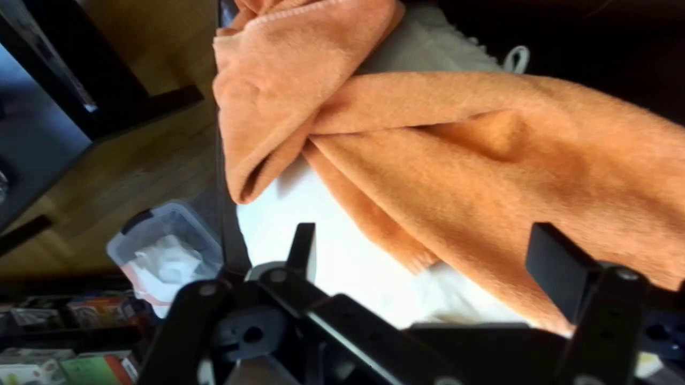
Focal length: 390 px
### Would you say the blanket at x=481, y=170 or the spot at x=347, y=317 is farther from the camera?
the blanket at x=481, y=170

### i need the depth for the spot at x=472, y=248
32cm

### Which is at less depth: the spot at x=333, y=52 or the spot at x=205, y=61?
the spot at x=333, y=52

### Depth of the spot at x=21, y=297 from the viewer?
173cm

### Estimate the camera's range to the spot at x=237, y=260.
75cm

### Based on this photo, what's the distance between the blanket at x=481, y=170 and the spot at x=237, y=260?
54cm

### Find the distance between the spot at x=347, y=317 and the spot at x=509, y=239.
27cm

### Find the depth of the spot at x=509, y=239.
32cm

